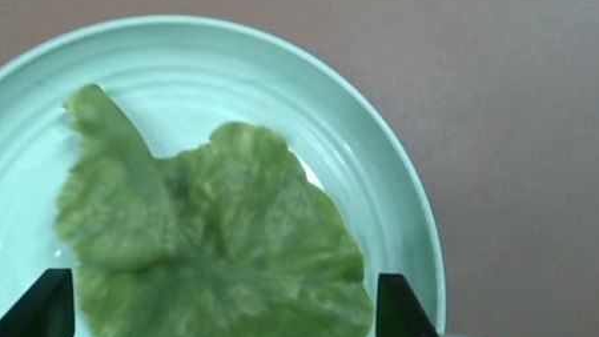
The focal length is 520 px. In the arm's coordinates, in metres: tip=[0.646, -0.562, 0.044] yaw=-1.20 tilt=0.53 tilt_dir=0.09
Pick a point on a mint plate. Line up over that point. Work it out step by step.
Mint plate: at (361, 137)
Where the gripper would land: (218, 304)
Error right in the image ≈ 0.067 m
Error up in the image ≈ 0.072 m
Image right, in the arm's axes = (cos(yaw), sin(yaw)) = (cos(-1.20), sin(-1.20)) = (0.362, -0.932)
Image up, in the arm's axes = (-sin(yaw), cos(yaw)) = (0.932, 0.362)
Move = error right × image right + error up × image up = 0.067 × (0.362, -0.932) + 0.072 × (0.932, 0.362) = (0.091, -0.036) m
Target = tip + move = (0.646, -0.562) + (0.091, -0.036) = (0.737, -0.598) m
Distance to move = √(0.091² + (-0.036)²) = 0.098 m
Lined up to begin with (within 0.02 m)? 0.098 ≥ 0.02, so no
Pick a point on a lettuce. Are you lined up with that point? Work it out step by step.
Lettuce: at (209, 257)
Where the gripper would land: (218, 304)
Error right in the image ≈ -0.003 m
Error up in the image ≈ 0.017 m
Image right, in the arm's axes = (cos(yaw), sin(yaw)) = (cos(-1.20), sin(-1.20)) = (0.362, -0.932)
Image up, in the arm's axes = (-sin(yaw), cos(yaw)) = (0.932, 0.362)
Move = error right × image right + error up × image up = -0.003 × (0.362, -0.932) + 0.017 × (0.932, 0.362) = (0.015, 0.009) m
Target = tip + move = (0.646, -0.562) + (0.015, 0.009) = (0.661, -0.553) m
Distance to move = √(0.015² + 0.009²) = 0.017 m
Lined up (within 0.02 m)? 0.017 < 0.02, so yes
